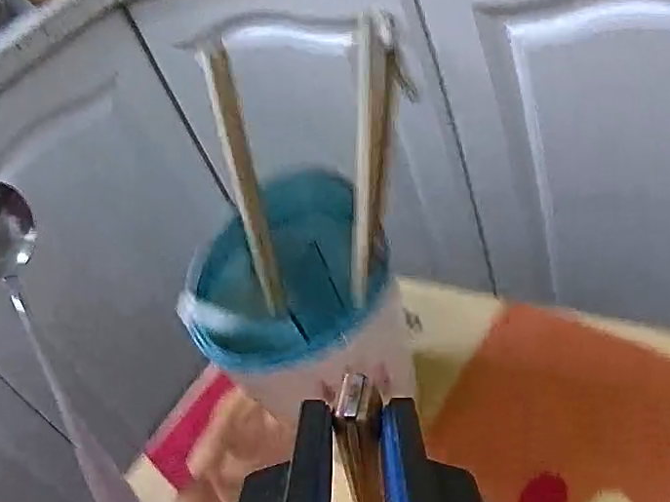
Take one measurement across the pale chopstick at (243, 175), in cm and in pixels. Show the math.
Physical span ≈ 16.8 cm
Edges: (211, 46), (278, 315)
Span in the image = sqrt((278 - 211)^2 + (315 - 46)^2) = 277 px
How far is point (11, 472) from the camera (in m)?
0.732
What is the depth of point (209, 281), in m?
0.353
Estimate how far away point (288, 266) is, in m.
0.374
